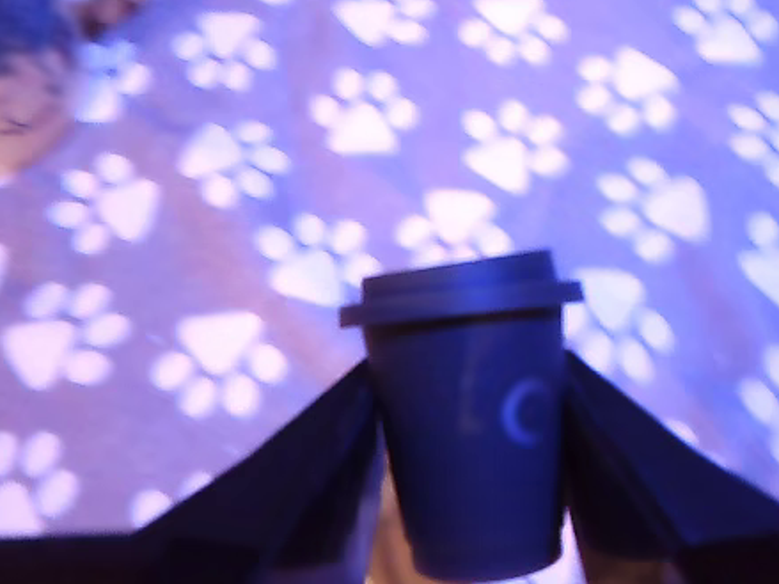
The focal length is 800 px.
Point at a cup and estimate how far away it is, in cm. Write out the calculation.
Pixel: (462, 336)
Edge pixels: (454, 265), (503, 577)
Size in the image = √((503 - 454)² + (577 - 265)²) = 316 px
Physical size ≈ 4.0 cm
Depth = focal length × physical size / size in the image = 800 × 4.0 / 316 = 10.1 cm
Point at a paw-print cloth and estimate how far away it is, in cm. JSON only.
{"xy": [655, 25], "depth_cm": 27.0}
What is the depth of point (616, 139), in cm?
25.2
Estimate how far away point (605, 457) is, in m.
0.093
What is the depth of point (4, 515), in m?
0.206
